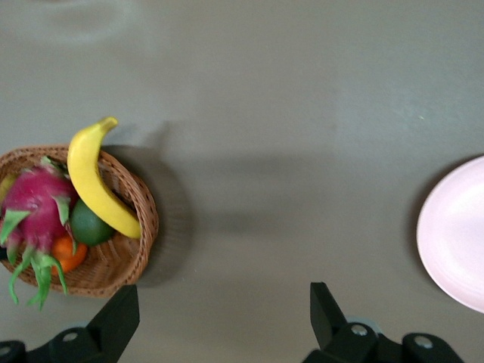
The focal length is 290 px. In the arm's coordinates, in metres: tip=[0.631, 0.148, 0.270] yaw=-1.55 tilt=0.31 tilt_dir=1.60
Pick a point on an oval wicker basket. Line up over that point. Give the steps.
Oval wicker basket: pixel (115, 264)
Where the gripper would land: (291, 202)
Gap right in the picture ≈ -0.296 m
Gap up in the picture ≈ -0.117 m
Picture right, in the arm's axes = (cos(yaw), sin(yaw)) = (cos(-1.55), sin(-1.55)) = (0.021, -1.000)
Picture up, in the arm's axes = (-sin(yaw), cos(yaw)) = (1.000, 0.021)
Move = gap right × picture right + gap up × picture up = -0.296 × (0.021, -1.000) + (-0.117) × (1.000, 0.021) = (-0.123, 0.294) m
Target = tip + move = (0.631, 0.148) + (-0.123, 0.294) = (0.508, 0.442) m
Distance to move = √((-0.123)² + 0.294²) = 0.319 m
Lined up before the move (within 0.02 m)? 0.319 ≥ 0.02, so no
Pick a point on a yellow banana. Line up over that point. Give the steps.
Yellow banana: pixel (103, 202)
Where the gripper would land: (291, 202)
Gap right in the picture ≈ -0.253 m
Gap up in the picture ≈ 0.004 m
Picture right, in the arm's axes = (cos(yaw), sin(yaw)) = (cos(-1.55), sin(-1.55)) = (0.021, -1.000)
Picture up, in the arm's axes = (-sin(yaw), cos(yaw)) = (1.000, 0.021)
Move = gap right × picture right + gap up × picture up = -0.253 × (0.021, -1.000) + 0.004 × (1.000, 0.021) = (-0.001, 0.253) m
Target = tip + move = (0.631, 0.148) + (-0.001, 0.253) = (0.630, 0.401) m
Distance to move = √((-0.001)² + 0.253²) = 0.253 m
Lined up before the move (within 0.02 m)? 0.253 ≥ 0.02, so no
